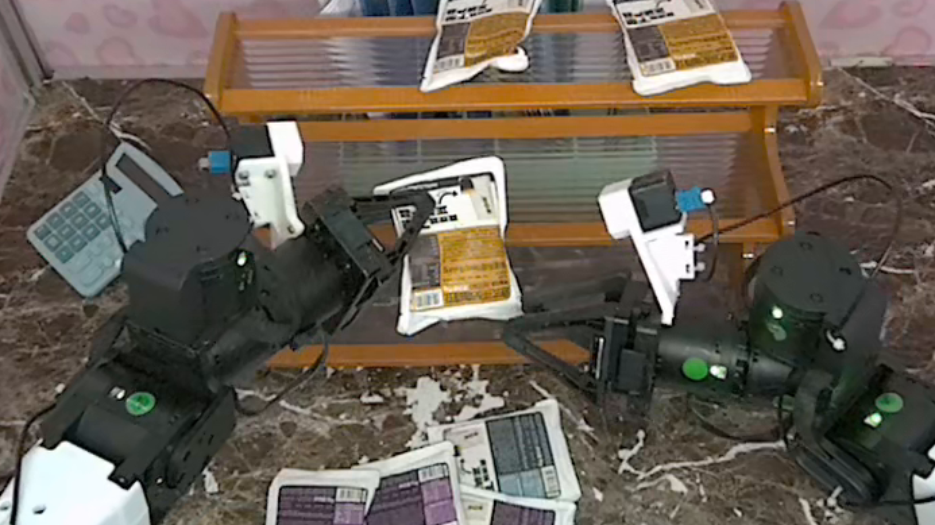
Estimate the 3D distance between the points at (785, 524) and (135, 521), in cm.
59.1
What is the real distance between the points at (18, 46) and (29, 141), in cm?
12.3
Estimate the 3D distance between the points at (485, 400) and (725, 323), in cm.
36.7
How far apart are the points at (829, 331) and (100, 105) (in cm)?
92.9
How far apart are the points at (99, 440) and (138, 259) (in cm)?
9.7
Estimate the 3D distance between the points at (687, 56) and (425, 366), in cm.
39.7
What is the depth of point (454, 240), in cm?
71.4
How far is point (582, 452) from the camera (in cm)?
92.7
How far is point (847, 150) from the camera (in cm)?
115.6
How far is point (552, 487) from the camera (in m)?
0.898
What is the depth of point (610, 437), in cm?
93.7
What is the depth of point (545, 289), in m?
0.713
